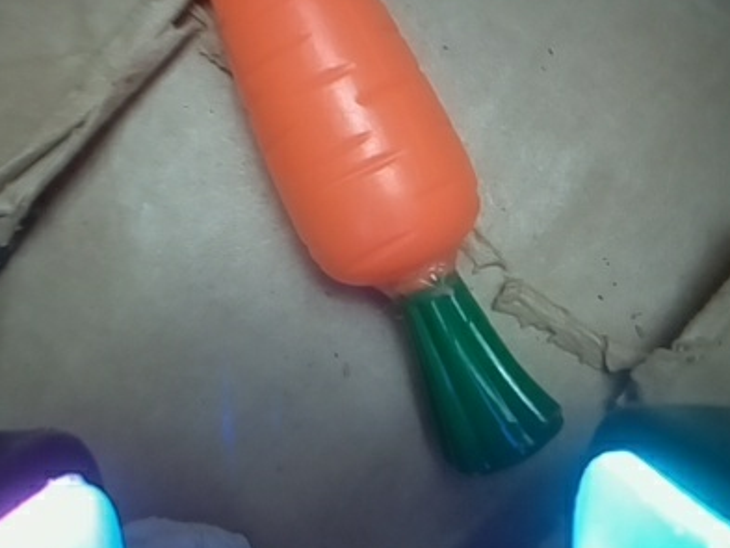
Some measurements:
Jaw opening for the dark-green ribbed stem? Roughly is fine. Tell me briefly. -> The physical width of the dark-green ribbed stem comes out to 16 millimetres.
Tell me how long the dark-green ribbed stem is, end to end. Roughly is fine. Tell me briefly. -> At full length, the dark-green ribbed stem measures close to 30 millimetres.
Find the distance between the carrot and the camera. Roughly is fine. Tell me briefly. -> From the lens, the carrot is about 91 millimetres away.
